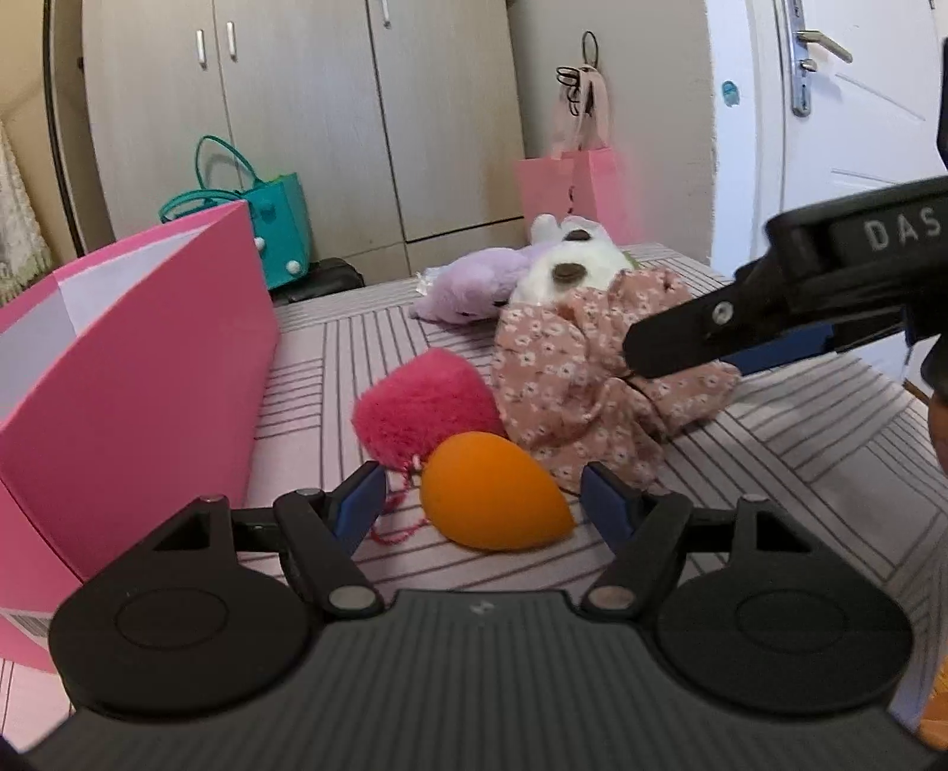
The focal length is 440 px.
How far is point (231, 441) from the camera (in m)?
0.180
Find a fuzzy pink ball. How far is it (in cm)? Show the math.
Position in the image: (427, 404)
Edges: (363, 449), (485, 384)
Span in pixels = sqrt((485 - 363)^2 + (449 - 384)^2) = 138 px
Physical span ≈ 6.0 cm
Depth = focal length * physical span / span in pixels = 440 * 6.0 / 138 = 19.1 cm
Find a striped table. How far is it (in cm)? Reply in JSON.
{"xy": [800, 451], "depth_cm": 16.7}
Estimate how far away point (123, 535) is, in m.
0.081
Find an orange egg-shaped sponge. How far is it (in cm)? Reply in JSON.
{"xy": [492, 496], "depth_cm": 13.6}
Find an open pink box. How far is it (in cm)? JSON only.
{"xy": [137, 368], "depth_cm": 10.9}
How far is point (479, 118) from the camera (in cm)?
97.5
